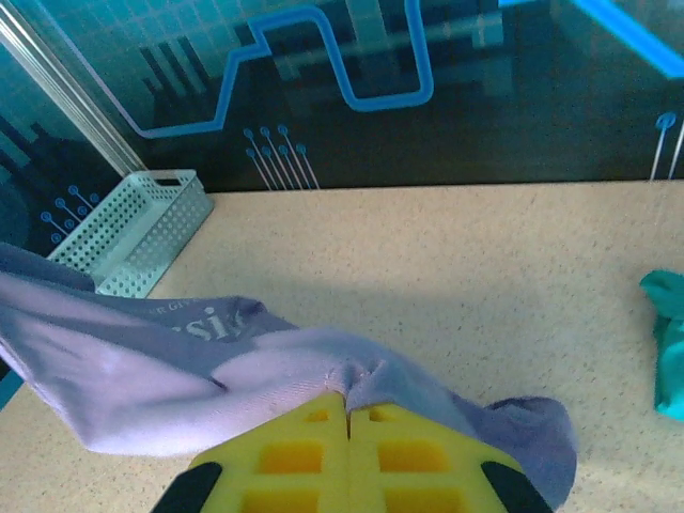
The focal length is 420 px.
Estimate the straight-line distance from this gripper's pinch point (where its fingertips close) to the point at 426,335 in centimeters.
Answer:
41.7

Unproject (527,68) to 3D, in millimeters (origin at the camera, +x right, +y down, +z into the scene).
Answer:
(214, -223, 483)

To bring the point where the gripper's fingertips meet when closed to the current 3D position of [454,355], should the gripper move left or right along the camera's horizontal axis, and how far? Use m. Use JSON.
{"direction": "right", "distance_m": 0.123}

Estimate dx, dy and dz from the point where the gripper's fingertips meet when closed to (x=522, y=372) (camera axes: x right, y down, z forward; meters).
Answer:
(0.183, 0.081, 0.337)

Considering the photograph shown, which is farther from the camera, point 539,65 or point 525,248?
point 525,248

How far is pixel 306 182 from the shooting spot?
76.4cm

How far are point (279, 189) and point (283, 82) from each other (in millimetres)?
229

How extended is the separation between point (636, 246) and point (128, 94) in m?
0.83

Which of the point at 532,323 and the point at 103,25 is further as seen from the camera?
the point at 103,25

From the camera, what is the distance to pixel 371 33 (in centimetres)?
51.5

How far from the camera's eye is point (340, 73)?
571mm

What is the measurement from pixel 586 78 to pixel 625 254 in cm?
20.6

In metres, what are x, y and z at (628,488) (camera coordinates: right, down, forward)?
(0.234, 0.187, 0.340)

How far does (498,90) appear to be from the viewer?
1.687ft

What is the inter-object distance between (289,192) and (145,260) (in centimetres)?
27.6

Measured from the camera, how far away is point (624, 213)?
20.15 inches

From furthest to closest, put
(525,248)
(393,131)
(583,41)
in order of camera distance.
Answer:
1. (393,131)
2. (525,248)
3. (583,41)

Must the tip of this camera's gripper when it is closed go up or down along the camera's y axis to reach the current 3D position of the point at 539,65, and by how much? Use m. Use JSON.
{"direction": "up", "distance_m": 0.259}

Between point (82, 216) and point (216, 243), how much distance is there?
1.010 feet

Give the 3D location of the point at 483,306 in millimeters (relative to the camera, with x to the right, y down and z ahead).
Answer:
(166, 54, 495)

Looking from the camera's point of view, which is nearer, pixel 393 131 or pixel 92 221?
pixel 393 131

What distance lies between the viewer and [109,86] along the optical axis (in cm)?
75.0

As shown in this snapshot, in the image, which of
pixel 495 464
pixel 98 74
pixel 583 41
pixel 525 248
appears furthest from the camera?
pixel 98 74

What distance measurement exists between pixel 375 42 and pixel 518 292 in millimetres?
354

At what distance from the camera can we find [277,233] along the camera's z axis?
0.71 meters

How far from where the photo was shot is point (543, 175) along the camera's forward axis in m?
0.58

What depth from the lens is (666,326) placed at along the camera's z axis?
37.2cm
